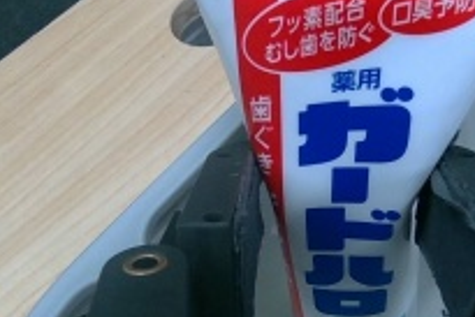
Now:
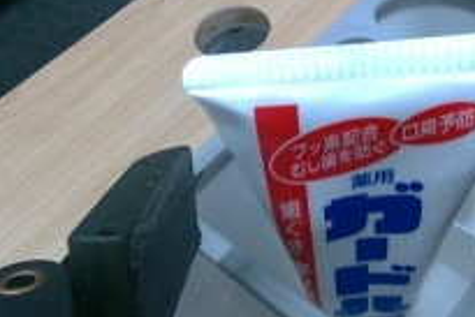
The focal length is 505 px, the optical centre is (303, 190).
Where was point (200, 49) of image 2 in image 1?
[178, 37]
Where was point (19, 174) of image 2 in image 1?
out of view
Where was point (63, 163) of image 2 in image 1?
[27, 166]
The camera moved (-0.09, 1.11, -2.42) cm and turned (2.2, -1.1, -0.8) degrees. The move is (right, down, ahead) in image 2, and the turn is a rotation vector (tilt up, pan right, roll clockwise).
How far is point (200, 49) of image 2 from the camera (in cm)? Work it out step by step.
Same point in image 1: (178, 37)
Lens distortion: small
Corrected for the turn = (178, 37) rotated by (-2.2, 1.1, 0.8) degrees = (192, 57)
Disparity in x = 192 - 200 = -8 px, too small to triangulate
Estimated depth ≈ 32.4 cm
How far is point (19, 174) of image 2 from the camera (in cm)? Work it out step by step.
Same point in image 1: out of view, so can't triangulate
Estimated depth ≈ 28.2 cm
